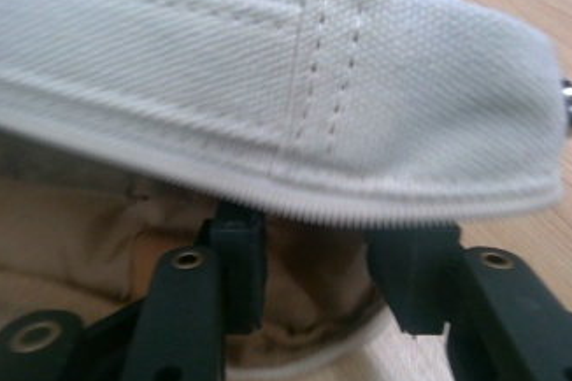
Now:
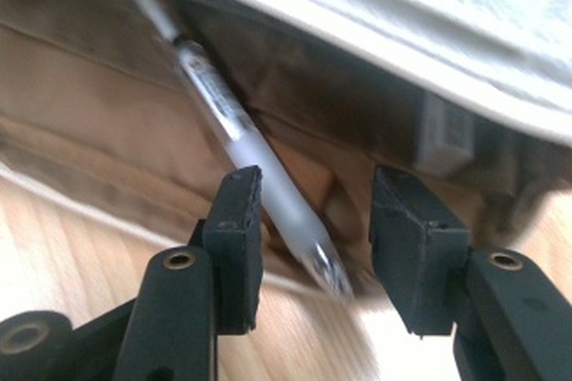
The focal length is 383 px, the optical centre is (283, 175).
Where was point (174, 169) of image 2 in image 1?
[66, 271]
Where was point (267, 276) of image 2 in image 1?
hidden
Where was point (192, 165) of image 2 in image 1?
[83, 263]
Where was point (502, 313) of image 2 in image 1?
on the gripper
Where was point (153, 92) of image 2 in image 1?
[40, 196]
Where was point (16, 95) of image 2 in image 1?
out of view
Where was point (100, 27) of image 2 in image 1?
out of view
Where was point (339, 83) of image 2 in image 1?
hidden
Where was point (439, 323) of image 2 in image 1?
on the gripper
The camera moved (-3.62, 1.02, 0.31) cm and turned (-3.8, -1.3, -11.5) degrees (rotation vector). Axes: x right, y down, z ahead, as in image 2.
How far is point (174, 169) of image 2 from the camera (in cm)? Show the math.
Match in image 1: (66, 271)
Lens distortion: small
With the camera's turn undone = (66, 271) rotated by (3.8, 1.3, 11.5) degrees = (68, 201)
Shift in x = 68 - 174 = -106 px
Pixels from centre = 68 - 283 = -215 px
Depth = (focal length * move right - pixels from centre * move ahead) / shift = (383 * (-3.62) - (-215) * 0.31) / (-106) = (-1386.46 - (-66.65)) / (-106) = -1319.81 / (-106) = 12.5 cm
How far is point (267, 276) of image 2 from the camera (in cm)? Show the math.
Match in image 1: hidden, so can't triangulate
Estimated depth ~ 11.9 cm
